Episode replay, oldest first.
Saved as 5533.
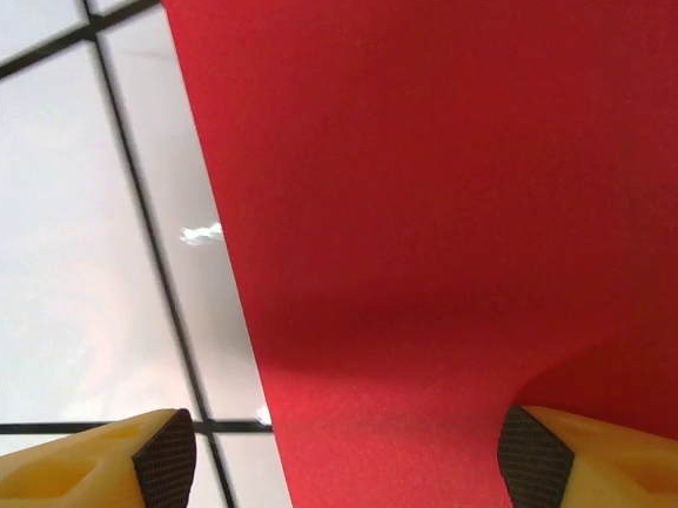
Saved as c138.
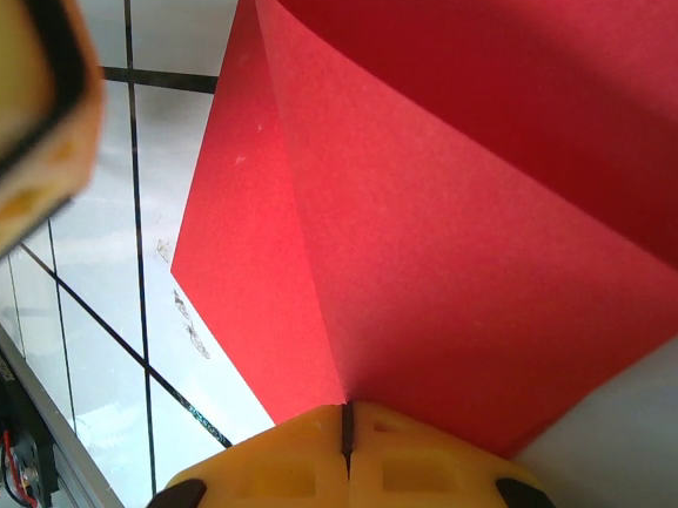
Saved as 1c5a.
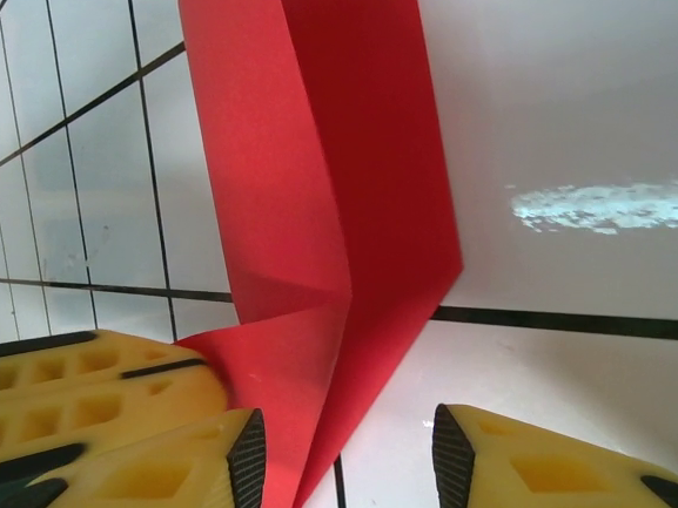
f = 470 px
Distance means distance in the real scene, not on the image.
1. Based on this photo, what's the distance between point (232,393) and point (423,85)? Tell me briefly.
Looks like 9.7 cm.
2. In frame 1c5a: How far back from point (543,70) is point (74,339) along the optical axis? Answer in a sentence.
The gap is 3.8 cm.
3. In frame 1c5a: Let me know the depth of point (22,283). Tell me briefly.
Looks like 38.7 cm.
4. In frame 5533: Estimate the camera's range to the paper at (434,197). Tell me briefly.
Maybe 8.6 cm.
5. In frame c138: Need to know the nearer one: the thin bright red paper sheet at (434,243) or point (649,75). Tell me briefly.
Point (649,75), by the look of it.
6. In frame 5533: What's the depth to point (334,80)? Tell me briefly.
Roughly 8.7 cm from the viewpoint.
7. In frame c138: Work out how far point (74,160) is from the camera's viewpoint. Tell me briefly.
Approximately 6.3 cm.
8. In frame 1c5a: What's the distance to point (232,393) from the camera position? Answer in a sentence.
That's 13.2 cm.
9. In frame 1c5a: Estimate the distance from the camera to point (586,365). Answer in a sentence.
I'd estimate 9.7 cm.
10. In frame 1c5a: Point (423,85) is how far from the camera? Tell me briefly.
Close to 11.1 cm.
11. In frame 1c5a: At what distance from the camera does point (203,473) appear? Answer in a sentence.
It's roughly 6.5 cm from the lens.
